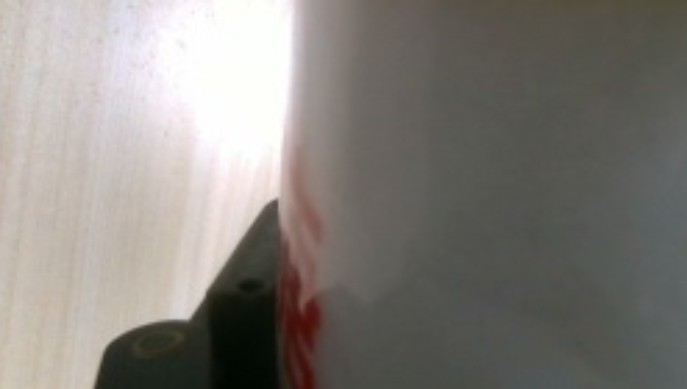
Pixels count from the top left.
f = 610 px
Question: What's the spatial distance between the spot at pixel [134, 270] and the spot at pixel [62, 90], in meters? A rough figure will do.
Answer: 0.08 meters

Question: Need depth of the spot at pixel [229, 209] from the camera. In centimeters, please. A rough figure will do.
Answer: I'd say 29 centimeters.

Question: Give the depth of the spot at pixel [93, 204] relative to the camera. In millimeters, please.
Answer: The spot at pixel [93, 204] sits about 203 millimeters away.

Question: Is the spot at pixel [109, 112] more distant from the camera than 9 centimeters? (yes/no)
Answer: Yes

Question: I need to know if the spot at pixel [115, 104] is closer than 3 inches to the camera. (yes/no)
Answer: No

